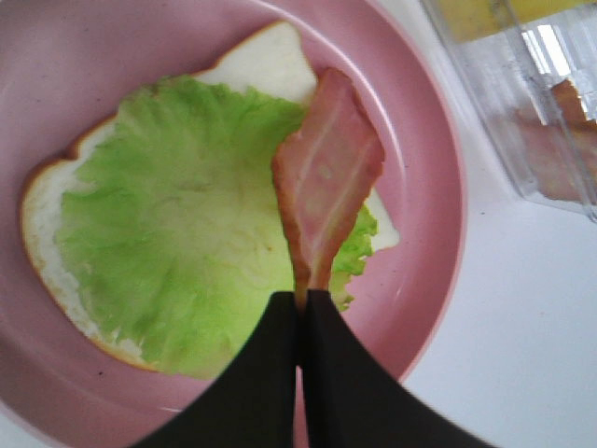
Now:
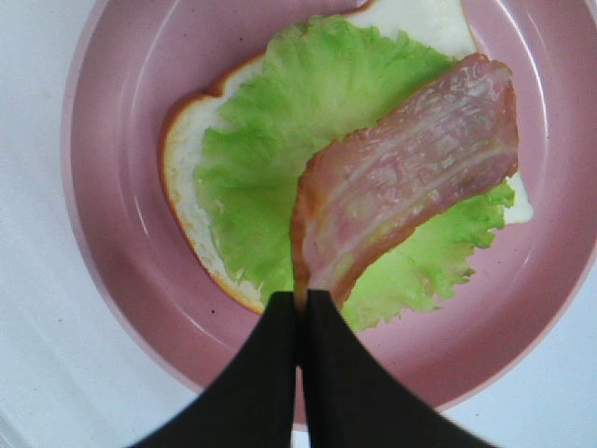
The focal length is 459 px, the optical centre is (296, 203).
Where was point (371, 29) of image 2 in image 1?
[221, 85]
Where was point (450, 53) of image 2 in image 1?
[301, 102]
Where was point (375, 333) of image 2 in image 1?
hidden
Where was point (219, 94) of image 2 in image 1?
[75, 157]
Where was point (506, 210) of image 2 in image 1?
[372, 238]
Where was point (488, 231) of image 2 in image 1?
[359, 259]
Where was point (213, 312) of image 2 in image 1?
[100, 373]
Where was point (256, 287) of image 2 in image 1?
[138, 344]
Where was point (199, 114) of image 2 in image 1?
[55, 178]
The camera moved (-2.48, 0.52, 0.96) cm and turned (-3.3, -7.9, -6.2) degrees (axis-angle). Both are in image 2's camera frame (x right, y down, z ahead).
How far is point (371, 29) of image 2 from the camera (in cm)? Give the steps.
Same point in image 1: (221, 85)
Lens distortion: small
Corrected for the turn = (221, 85) rotated by (3.3, 7.9, 6.2) degrees = (299, 54)
Parallax in x = 299 − 371 = -72 px
Pixels from centre = 299 − 296 = 3 px
Depth = (focal length × move right − pixels from centre × move ahead) / parallax = (459 × (-2.48) − 3 × 0.96) / (-72) = (-1138.32 − 2.88) / (-72) = -1141.2 / (-72) = 15.9 cm
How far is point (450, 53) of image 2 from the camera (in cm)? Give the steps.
Same point in image 1: (301, 102)
Lens distortion: small
Corrected for the turn = (301, 102) rotated by (3.3, 7.9, 6.2) degrees = (378, 77)
Parallax in x = 378 − 450 = -72 px
Pixels from centre = 378 − 296 = 82 px
Depth = (focal length × move right − pixels from centre × move ahead) / parallax = (459 × (-2.48) − 82 × 0.96) / (-72) = (-1138.32 − 78.72) / (-72) = -1217.04 / (-72) = 16.9 cm
